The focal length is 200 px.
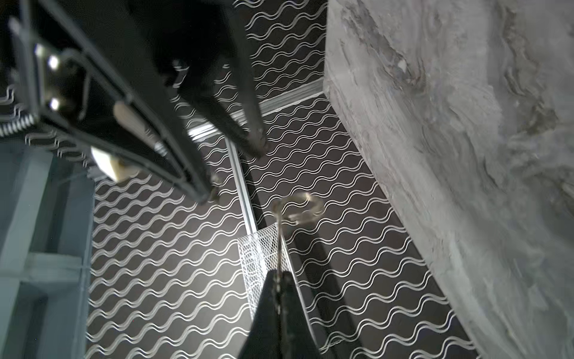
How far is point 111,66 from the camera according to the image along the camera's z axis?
61mm

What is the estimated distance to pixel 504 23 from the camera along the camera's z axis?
0.664 ft

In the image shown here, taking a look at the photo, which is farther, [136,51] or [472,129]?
[472,129]

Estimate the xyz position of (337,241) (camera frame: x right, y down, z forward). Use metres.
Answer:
(0.159, 0.198, 0.579)

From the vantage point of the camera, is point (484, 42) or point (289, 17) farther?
point (289, 17)

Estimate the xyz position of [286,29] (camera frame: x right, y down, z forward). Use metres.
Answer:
(0.013, -0.378, 0.588)

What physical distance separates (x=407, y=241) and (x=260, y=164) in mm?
496

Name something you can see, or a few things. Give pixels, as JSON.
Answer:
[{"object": "key", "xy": [280, 245]}]

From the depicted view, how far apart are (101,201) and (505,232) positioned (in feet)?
3.52

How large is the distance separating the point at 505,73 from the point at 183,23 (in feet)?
1.03

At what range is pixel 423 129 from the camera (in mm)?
350

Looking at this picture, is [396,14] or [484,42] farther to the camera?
[396,14]

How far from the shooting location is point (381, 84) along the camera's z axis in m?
0.42

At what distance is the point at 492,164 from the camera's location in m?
0.26

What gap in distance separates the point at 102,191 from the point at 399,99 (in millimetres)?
998

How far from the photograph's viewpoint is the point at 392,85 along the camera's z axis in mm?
388

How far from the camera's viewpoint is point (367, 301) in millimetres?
510

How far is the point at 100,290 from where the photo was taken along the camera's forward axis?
2.004 feet
